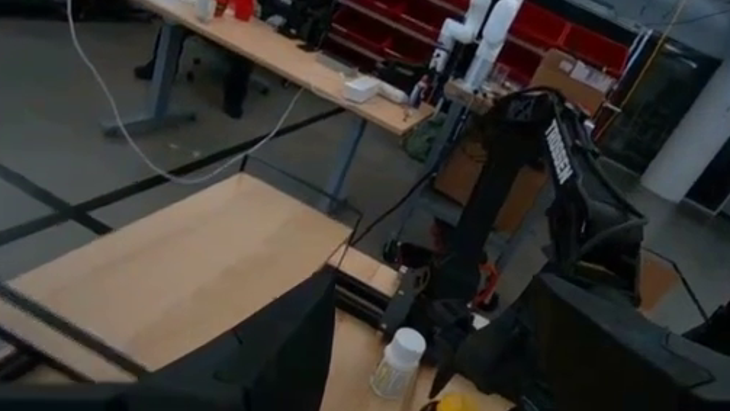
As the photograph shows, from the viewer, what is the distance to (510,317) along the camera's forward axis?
450mm

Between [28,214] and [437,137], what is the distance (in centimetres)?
196.7

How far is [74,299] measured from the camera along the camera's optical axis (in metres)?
0.423

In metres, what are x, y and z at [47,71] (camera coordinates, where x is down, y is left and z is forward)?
(-0.830, 1.972, 3.059)

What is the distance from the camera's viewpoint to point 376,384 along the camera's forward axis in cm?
65.9

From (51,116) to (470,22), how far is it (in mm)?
2278

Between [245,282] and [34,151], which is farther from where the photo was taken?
[34,151]

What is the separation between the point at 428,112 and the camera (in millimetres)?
2658

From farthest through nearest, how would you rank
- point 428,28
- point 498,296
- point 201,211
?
point 428,28
point 498,296
point 201,211

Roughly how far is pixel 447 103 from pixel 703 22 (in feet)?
13.182

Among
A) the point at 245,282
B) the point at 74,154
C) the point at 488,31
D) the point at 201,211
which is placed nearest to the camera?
the point at 245,282

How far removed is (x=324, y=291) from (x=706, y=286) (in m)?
4.888

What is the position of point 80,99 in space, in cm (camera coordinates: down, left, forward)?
(-63.2, 169.4, 292.3)

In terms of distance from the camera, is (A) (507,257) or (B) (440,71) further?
(A) (507,257)

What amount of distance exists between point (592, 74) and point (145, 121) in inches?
107.52

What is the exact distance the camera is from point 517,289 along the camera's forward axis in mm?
2980

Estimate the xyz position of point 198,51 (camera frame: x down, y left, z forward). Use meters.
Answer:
(-1.250, 1.349, 3.937)

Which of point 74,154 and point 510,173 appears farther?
point 74,154

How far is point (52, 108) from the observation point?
2.730 m

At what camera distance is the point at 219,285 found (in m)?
0.504

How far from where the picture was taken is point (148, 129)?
2.939 m

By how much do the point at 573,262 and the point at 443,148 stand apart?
7.500ft

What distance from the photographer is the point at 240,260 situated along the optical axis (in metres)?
0.550
